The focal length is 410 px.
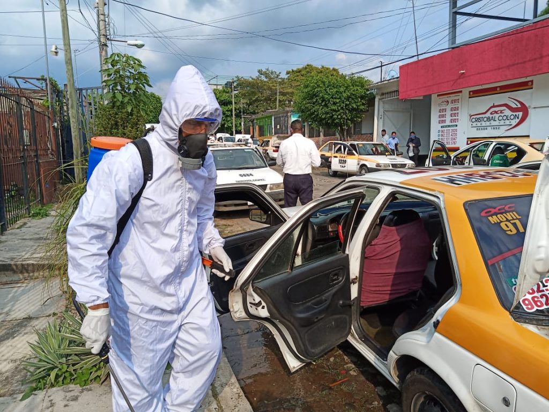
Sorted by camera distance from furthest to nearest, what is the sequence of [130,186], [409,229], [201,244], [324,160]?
[324,160] → [409,229] → [201,244] → [130,186]

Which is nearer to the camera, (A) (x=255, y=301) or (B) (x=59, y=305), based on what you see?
(A) (x=255, y=301)

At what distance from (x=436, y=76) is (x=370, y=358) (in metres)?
16.8

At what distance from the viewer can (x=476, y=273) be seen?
1.90 meters

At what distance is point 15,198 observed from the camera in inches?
287

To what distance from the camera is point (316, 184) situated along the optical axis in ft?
47.6

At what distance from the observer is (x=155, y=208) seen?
1.95m

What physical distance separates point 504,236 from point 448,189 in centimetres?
42

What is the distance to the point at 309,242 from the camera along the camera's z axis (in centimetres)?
345

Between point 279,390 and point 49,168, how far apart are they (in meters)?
8.26

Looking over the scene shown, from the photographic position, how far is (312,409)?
271 centimetres

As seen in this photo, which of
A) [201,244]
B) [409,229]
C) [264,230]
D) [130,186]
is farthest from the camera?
[264,230]

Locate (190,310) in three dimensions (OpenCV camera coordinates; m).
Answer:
(-0.44, 0.55, 2.15)

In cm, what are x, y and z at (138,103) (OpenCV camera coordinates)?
(-183, -138, 550)

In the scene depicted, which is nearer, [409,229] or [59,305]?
[409,229]

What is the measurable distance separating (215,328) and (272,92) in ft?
173

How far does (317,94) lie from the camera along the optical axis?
72.2 feet

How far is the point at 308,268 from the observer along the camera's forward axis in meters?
2.62

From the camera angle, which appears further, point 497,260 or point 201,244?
point 201,244

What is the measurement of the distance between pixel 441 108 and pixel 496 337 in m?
17.7

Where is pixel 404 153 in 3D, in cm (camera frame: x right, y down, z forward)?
(706, -287, 2219)

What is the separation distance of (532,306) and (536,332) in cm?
13

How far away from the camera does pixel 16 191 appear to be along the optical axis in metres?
7.41
